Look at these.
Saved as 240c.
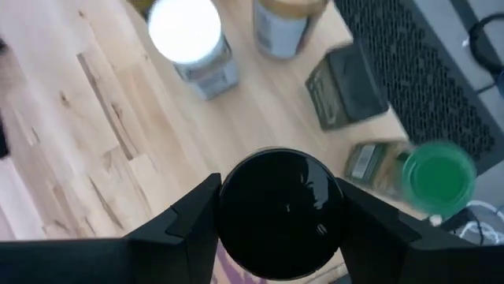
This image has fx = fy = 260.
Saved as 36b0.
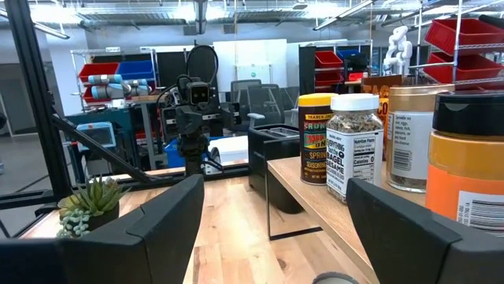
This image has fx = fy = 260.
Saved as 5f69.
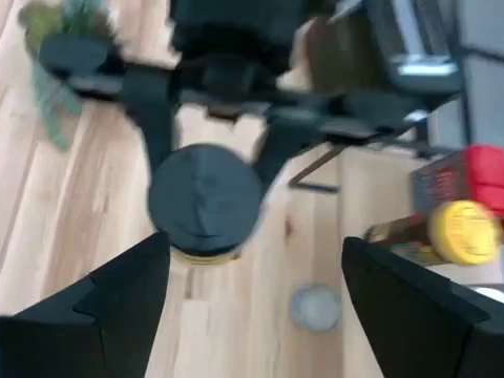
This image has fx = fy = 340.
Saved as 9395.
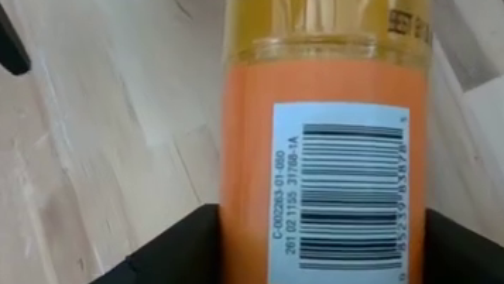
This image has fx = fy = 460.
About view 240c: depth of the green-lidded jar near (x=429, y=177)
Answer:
0.154 meters
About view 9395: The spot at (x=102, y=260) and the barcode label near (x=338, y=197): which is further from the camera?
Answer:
the spot at (x=102, y=260)
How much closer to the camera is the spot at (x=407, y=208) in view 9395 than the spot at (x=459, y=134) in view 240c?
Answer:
0.493 meters
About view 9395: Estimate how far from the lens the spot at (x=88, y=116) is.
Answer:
0.150 meters
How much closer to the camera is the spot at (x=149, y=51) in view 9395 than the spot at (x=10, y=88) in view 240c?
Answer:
0.274 meters
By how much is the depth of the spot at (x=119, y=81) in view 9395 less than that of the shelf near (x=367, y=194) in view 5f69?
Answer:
0.226 meters
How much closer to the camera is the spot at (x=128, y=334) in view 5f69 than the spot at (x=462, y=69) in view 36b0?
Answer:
2.639 meters
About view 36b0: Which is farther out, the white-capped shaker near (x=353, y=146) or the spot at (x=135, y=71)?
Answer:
the spot at (x=135, y=71)
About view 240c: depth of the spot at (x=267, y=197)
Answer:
0.088 meters
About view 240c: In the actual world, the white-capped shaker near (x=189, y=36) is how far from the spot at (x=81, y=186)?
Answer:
0.376 meters
